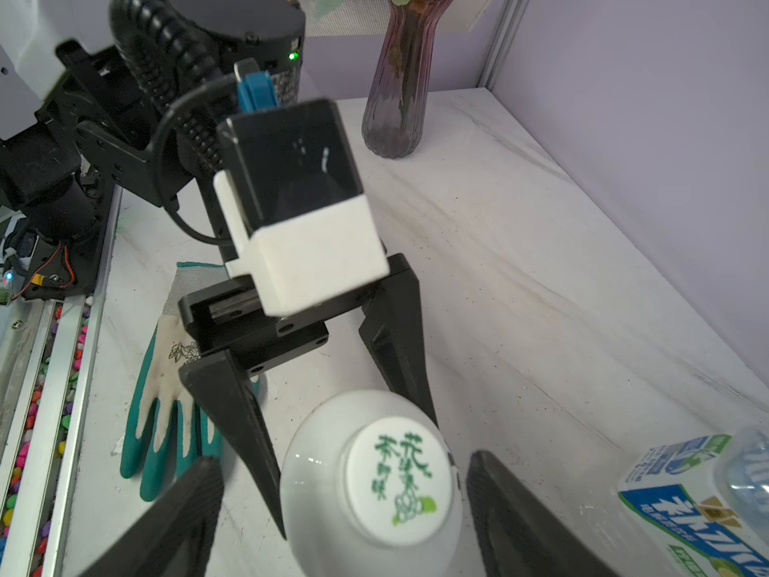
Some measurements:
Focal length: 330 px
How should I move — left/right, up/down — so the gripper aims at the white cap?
It needs 1.4 centimetres to the right and 0.7 centimetres up.
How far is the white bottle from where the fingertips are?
The gap is 1.1 centimetres.
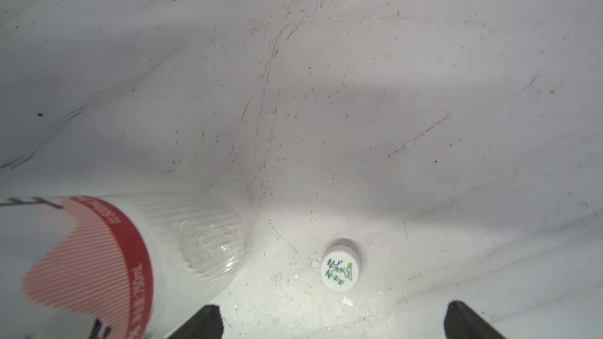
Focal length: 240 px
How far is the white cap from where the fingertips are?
The gap is 8.3 centimetres.
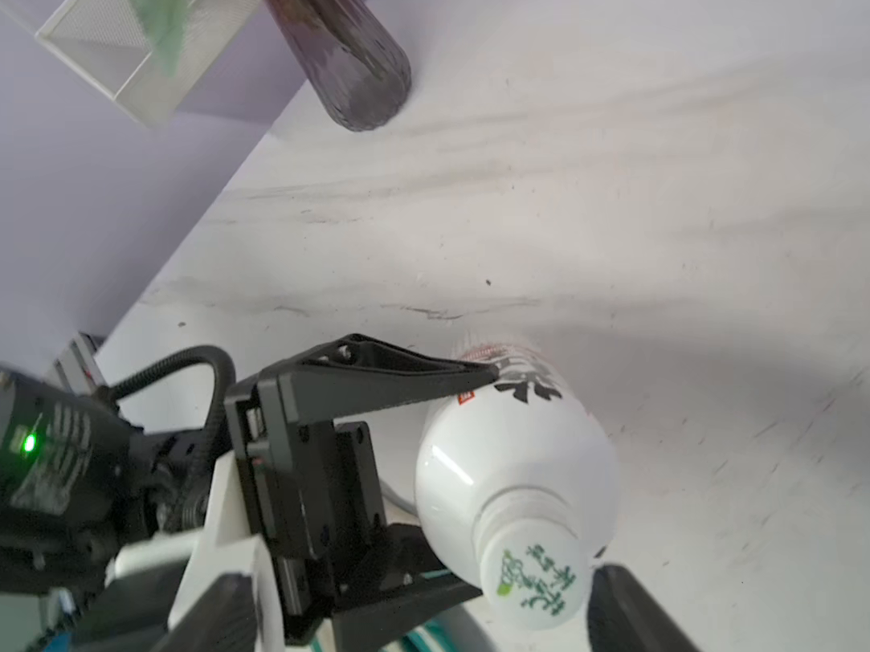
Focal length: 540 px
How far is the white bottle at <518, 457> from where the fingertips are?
The gap is 8.8 centimetres.
